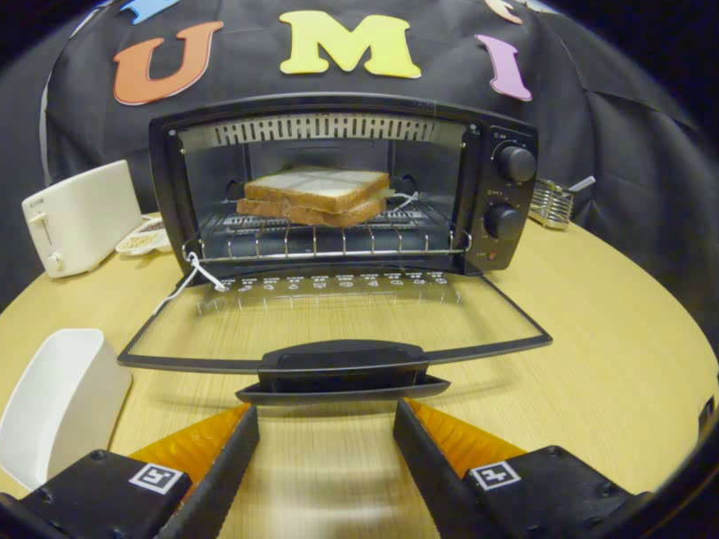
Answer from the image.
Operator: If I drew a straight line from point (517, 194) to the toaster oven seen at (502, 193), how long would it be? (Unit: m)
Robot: 0.016
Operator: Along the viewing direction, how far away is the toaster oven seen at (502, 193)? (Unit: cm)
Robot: 21.8
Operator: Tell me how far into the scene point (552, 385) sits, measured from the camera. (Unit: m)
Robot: 0.149
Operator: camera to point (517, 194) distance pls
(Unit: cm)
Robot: 21.8
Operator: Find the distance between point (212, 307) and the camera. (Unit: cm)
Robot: 23.4
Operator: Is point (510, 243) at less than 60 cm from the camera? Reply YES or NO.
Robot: YES
